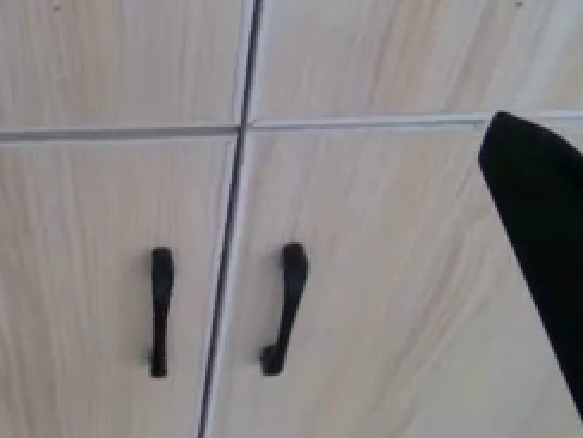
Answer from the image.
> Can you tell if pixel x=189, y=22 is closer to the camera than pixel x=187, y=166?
Yes.
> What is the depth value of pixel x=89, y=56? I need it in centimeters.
32.5
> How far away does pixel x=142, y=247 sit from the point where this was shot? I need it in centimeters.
44.4
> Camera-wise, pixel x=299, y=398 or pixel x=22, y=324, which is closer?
pixel x=22, y=324
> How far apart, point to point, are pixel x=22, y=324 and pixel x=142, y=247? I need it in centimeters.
10.7
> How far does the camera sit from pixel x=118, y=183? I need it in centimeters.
39.4
